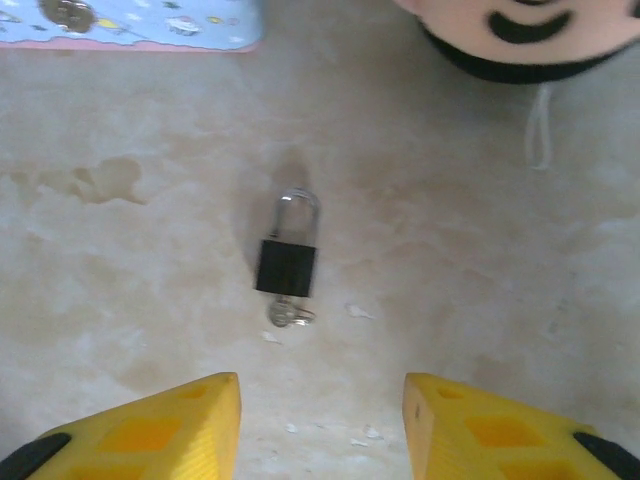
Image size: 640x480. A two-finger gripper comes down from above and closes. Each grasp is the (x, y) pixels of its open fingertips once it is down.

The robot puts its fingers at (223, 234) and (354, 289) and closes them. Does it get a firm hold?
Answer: Yes

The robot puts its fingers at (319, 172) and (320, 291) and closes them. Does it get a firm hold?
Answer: No

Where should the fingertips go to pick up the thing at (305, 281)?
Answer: [[240, 260], [333, 275]]

